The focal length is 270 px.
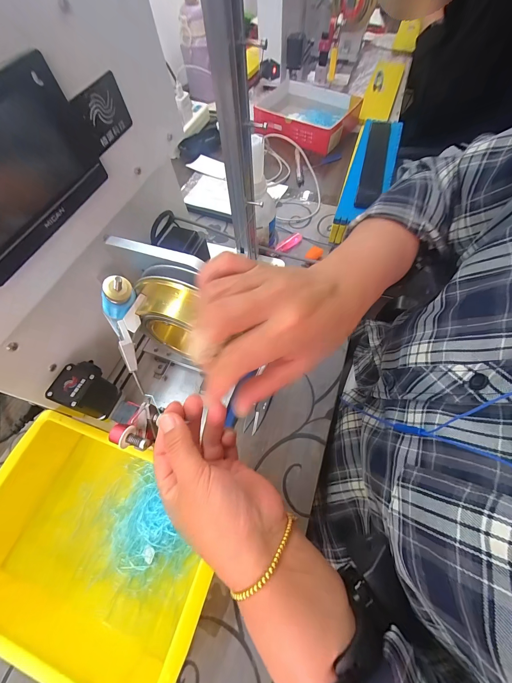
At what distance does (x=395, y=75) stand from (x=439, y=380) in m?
0.93

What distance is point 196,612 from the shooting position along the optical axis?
240 mm

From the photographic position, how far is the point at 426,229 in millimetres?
252

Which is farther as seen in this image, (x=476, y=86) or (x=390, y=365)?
(x=476, y=86)

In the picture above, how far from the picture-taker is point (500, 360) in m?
0.18

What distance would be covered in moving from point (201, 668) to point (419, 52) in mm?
1132

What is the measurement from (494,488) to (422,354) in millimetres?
108

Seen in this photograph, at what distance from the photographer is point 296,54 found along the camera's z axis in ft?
2.31

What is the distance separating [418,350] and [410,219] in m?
0.12

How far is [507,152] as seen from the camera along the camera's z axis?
0.23 m

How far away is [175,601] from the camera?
28.7 centimetres

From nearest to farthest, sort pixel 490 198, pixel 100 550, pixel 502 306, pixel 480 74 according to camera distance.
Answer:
pixel 502 306 < pixel 490 198 < pixel 100 550 < pixel 480 74

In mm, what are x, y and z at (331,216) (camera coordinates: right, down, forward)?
(148, -247, 538)

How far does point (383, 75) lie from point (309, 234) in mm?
563

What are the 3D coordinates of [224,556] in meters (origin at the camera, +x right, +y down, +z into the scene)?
(-0.020, 0.138, 0.174)

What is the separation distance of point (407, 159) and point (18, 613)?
39.96 inches

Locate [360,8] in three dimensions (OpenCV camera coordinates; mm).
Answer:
(237, -753, 615)

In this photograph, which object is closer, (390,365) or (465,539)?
(465,539)

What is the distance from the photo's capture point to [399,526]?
19.3 cm

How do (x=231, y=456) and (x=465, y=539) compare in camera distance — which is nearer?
(x=465, y=539)

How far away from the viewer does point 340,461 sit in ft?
1.14

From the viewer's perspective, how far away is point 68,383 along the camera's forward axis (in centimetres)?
28.9

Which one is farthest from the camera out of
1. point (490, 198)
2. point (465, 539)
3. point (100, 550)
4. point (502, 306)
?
point (100, 550)
